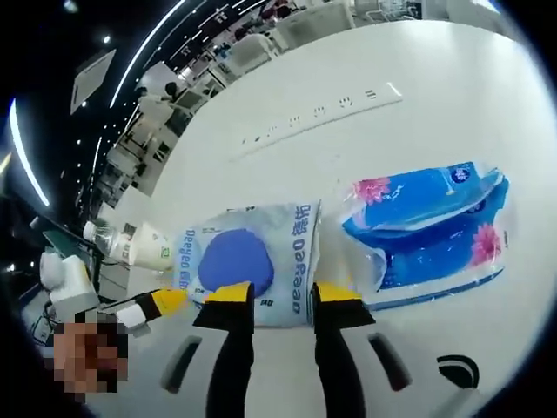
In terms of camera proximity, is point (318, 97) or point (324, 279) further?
point (318, 97)

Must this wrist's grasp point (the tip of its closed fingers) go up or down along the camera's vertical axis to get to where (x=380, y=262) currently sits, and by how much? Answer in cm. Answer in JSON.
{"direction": "up", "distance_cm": 1.9}

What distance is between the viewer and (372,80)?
22.3cm

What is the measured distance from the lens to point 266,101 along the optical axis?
0.369m

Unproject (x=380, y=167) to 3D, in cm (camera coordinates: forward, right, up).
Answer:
(15.9, 9.7, 3.7)

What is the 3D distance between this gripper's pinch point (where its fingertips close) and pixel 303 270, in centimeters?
0.9

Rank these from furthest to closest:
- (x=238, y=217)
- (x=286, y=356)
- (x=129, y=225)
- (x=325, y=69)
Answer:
(x=129, y=225) > (x=325, y=69) > (x=238, y=217) > (x=286, y=356)

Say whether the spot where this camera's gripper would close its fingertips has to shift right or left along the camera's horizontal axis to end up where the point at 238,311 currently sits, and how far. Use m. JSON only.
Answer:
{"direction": "left", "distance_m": 0.032}

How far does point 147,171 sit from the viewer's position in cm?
443.3

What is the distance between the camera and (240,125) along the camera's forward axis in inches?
14.64

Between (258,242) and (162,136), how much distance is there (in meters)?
4.808

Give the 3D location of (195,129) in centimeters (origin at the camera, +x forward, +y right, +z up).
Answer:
(60.3, -33.0, 29.1)

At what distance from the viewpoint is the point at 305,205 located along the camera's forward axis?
15.5 centimetres

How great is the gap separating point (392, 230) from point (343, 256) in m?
0.058

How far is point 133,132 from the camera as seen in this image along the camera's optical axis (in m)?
3.626

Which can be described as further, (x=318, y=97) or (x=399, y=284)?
(x=318, y=97)

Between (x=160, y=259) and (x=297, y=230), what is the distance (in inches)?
8.50

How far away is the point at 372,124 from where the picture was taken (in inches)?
7.33

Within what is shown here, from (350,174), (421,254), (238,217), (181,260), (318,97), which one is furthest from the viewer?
(318,97)

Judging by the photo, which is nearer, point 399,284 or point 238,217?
point 399,284

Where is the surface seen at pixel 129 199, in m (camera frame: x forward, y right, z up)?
(1.416, -1.577, 0.059)

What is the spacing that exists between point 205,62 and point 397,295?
146.33 inches

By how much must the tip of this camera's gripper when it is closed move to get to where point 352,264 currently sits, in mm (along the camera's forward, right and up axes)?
(9, 46, 8)

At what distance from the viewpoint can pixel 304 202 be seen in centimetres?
19.1

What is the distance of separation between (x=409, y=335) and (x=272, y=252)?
0.138 meters

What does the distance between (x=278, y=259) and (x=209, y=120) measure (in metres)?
0.571

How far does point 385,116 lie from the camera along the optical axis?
0.181m
